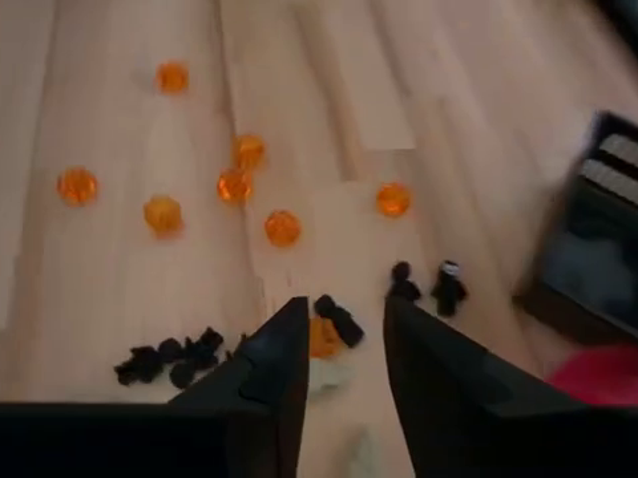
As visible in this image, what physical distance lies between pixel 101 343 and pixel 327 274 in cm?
13.5

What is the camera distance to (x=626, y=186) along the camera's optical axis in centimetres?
31.2

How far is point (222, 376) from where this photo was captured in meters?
0.065

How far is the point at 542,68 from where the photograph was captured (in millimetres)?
397

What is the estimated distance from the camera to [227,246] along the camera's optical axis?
0.884 ft

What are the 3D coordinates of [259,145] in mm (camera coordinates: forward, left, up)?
(308, 43, 67)

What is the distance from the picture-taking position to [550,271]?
0.292m

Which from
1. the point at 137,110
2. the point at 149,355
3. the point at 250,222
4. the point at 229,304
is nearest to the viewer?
the point at 149,355

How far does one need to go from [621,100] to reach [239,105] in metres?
0.334

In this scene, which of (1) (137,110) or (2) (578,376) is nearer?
(2) (578,376)

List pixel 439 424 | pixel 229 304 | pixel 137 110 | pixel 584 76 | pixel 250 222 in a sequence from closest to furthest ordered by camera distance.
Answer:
1. pixel 439 424
2. pixel 229 304
3. pixel 250 222
4. pixel 137 110
5. pixel 584 76

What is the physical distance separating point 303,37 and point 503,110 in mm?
179

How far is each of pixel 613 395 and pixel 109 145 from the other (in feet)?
1.111

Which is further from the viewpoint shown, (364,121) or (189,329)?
(364,121)

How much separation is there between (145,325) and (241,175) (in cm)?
11.6

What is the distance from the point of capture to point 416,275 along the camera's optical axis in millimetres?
278

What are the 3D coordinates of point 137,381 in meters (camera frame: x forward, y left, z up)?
(0.223, 0.096, -0.075)

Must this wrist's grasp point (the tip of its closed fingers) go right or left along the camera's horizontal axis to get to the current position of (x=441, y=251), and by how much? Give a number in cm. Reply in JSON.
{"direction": "right", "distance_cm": 7.5}

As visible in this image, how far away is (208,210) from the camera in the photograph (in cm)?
27.9

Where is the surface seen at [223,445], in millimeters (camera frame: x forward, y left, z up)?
(36, 8, -17)

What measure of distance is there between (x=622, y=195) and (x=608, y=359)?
13.7 cm

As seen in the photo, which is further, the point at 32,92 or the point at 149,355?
the point at 32,92

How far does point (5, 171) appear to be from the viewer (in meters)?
0.272

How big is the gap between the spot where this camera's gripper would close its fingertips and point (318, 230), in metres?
0.176

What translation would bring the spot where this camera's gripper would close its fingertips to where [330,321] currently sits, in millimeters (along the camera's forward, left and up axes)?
(139, 0, -28)

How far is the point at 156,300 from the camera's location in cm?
24.6

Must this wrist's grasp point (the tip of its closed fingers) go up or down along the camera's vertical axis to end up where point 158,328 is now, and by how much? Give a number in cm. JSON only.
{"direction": "down", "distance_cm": 3.1}
